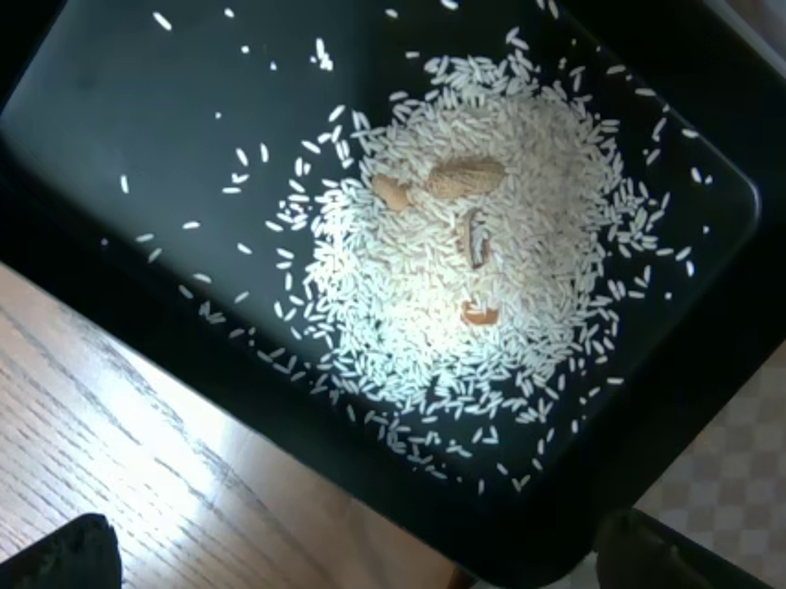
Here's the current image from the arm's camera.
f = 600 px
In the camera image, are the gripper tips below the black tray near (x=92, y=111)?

yes

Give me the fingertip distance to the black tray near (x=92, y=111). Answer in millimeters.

185 millimeters

